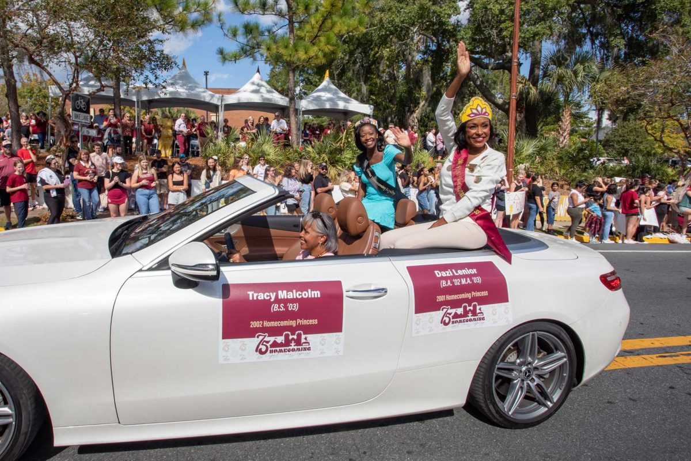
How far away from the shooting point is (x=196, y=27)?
1462 cm

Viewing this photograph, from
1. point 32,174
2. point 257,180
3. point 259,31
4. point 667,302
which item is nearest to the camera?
point 257,180

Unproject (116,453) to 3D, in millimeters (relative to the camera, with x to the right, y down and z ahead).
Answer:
(-1230, 1193, 2805)

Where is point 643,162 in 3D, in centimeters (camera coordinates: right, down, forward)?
(1178, -270, 2069)

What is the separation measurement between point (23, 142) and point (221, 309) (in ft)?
37.7

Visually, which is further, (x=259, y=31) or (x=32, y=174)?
(x=259, y=31)

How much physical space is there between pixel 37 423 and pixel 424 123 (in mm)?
31890

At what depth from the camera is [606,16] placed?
80.3 feet

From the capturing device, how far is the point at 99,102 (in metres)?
18.2

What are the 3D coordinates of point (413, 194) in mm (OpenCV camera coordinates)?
(1778, -946, 13750)

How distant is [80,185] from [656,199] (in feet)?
44.9

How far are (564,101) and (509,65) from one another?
2861 millimetres

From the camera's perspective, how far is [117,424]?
2568 millimetres

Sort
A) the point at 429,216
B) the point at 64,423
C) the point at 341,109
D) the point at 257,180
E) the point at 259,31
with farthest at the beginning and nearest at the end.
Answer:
the point at 341,109 > the point at 259,31 > the point at 429,216 > the point at 257,180 > the point at 64,423

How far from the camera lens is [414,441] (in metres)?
3.04

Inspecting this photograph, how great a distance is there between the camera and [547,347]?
3.27m

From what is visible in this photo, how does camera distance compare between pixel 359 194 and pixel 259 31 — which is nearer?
pixel 359 194

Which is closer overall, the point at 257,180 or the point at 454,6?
the point at 257,180

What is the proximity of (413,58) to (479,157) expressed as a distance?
23.7 metres

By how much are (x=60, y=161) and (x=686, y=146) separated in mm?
39756

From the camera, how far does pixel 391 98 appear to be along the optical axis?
32062 millimetres

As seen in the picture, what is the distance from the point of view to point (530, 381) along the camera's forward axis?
3227 mm

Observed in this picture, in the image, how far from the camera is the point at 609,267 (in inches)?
138
